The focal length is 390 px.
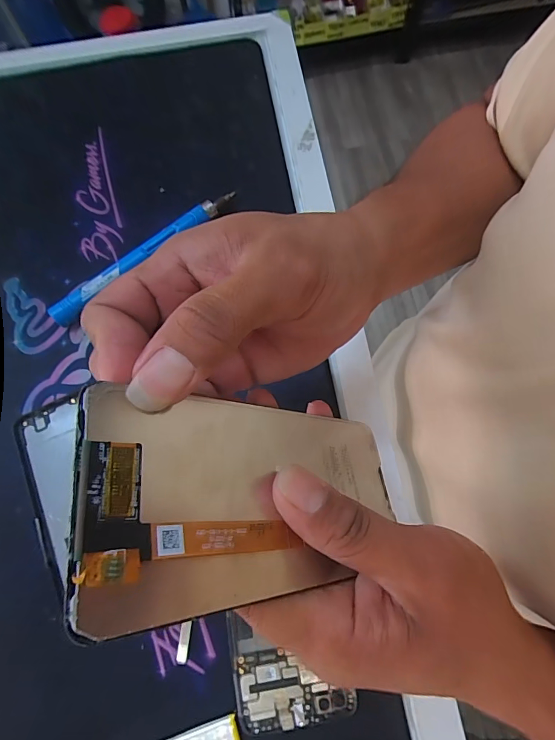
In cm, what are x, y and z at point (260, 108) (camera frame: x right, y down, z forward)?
(-1.7, -26.4, 39.5)

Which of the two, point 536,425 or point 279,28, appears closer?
point 536,425

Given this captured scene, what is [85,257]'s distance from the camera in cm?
34.0

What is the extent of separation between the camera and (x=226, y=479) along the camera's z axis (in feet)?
0.454

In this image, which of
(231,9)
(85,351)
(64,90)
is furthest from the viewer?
(231,9)

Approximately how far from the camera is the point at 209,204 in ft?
1.098

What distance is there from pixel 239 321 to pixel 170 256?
0.157ft

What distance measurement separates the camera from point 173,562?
0.366 ft

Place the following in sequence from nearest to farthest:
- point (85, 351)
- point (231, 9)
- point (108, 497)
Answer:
point (108, 497)
point (85, 351)
point (231, 9)

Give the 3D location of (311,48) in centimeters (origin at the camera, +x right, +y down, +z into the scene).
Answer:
(14.9, -142.6, 173.3)

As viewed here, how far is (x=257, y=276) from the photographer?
0.424 ft

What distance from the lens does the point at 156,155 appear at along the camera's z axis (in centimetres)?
37.0

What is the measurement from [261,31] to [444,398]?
43.9 cm

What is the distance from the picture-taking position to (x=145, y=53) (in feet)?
1.375

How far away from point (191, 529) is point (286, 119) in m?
0.405

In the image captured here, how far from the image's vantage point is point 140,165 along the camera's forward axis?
1.216ft

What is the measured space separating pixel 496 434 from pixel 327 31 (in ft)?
6.918

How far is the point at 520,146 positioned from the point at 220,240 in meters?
0.232

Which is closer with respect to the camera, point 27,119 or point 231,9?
point 27,119

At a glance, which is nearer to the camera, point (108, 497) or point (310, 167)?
point (108, 497)

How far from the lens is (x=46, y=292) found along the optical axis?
332 millimetres

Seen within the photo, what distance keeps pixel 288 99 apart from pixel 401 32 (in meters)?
1.989

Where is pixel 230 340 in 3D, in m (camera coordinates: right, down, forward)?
(-0.016, -0.010, 0.128)
